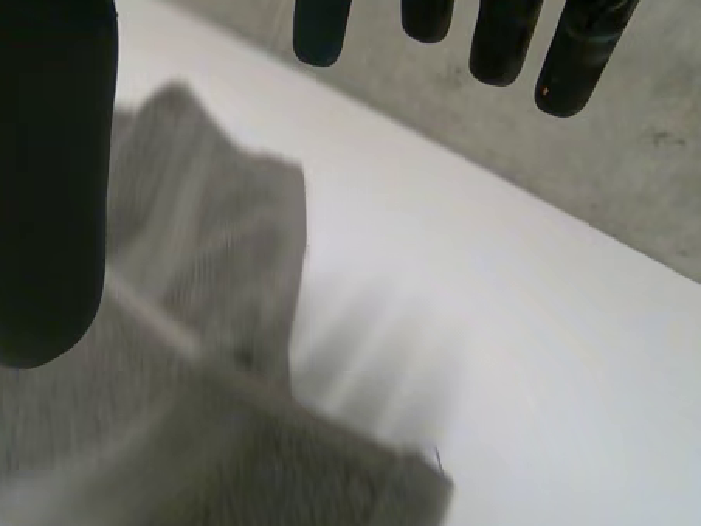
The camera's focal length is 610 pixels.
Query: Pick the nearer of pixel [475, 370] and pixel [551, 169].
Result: It looks like pixel [475, 370] is nearer.
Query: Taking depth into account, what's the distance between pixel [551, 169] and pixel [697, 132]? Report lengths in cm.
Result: 13.1 centimeters
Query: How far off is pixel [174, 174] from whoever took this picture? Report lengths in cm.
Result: Pixel [174, 174] sits about 38.7 centimeters away.
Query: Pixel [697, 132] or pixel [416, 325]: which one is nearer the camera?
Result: Pixel [416, 325], by the look of it.
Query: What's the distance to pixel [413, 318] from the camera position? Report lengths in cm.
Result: About 35.3 centimeters from the camera.
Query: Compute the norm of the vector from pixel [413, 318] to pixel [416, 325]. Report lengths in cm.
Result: About 0.6 centimeters, straight-line.
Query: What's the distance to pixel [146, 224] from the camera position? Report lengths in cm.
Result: 33.1 centimeters from the camera.
